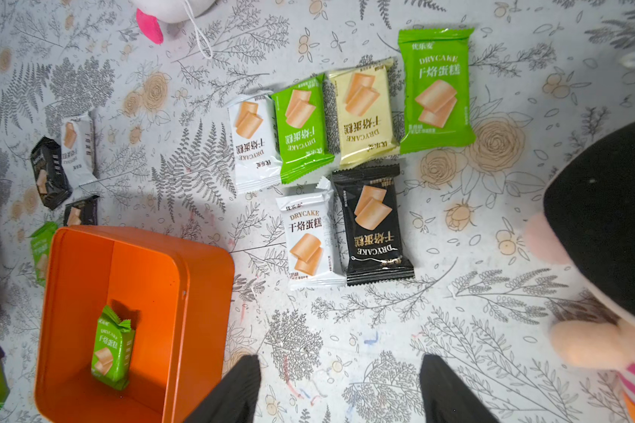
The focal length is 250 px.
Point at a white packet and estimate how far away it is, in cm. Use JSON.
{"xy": [314, 261], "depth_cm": 21.2}
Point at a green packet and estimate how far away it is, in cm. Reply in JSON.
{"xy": [434, 50], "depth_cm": 18.5}
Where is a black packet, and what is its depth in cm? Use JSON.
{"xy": [377, 260], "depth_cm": 19.6}
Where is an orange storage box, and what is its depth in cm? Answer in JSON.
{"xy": [161, 278], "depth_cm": 28.3}
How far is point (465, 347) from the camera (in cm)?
18.8
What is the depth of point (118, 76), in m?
0.322
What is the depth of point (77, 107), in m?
0.347
